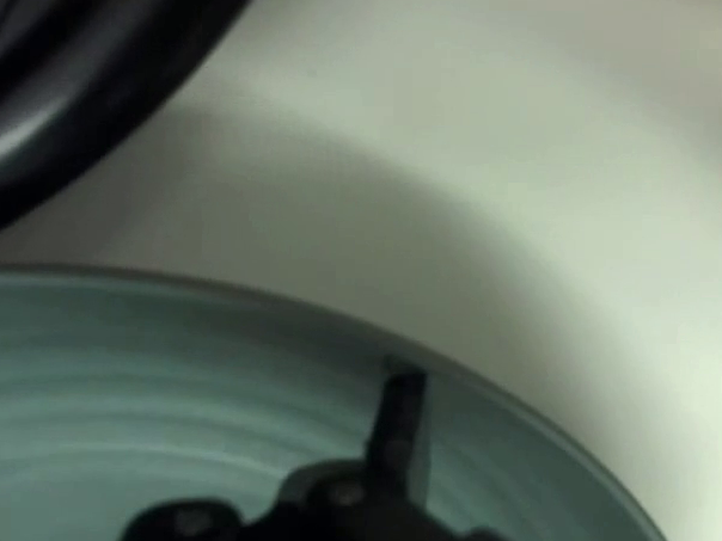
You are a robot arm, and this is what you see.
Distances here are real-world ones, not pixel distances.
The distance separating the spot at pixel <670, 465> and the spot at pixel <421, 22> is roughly 11 centimeters.
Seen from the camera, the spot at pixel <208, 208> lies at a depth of 16 centimeters.
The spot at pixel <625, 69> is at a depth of 16 centimeters.
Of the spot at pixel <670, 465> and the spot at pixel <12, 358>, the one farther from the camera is the spot at pixel <670, 465>.
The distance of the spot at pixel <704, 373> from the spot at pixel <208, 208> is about 11 centimeters.
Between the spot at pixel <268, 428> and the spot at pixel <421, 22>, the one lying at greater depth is the spot at pixel <268, 428>.
